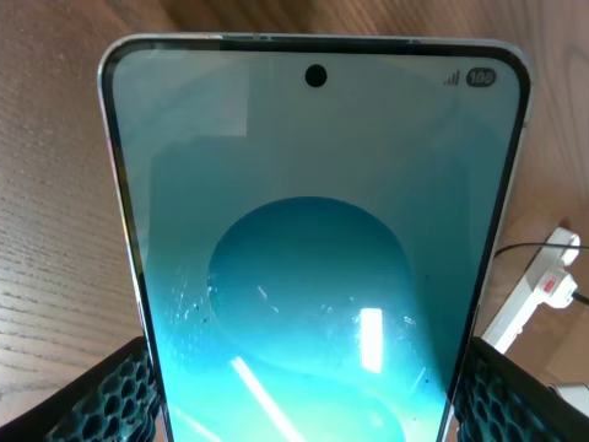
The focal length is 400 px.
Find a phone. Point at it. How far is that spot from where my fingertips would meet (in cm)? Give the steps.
Where the fingertips would meet: pixel (297, 362), depth ~ 9.5 cm
Phone: pixel (313, 151), depth ~ 7.0 cm
Forward = object depth - fingertip depth = 7.0 - 9.5 = -2.5 cm
Right of the fingertips ~ 0.3 cm
Down from the fingertips ~ -4.6 cm
Distance = sqrt(forward**2 + right**2 + down**2) = sqrt((-2.5)**2 + 0.3**2 + (-4.6)**2) = 5.2 cm
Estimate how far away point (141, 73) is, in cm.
6.6
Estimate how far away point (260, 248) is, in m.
0.08
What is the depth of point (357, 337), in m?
0.09
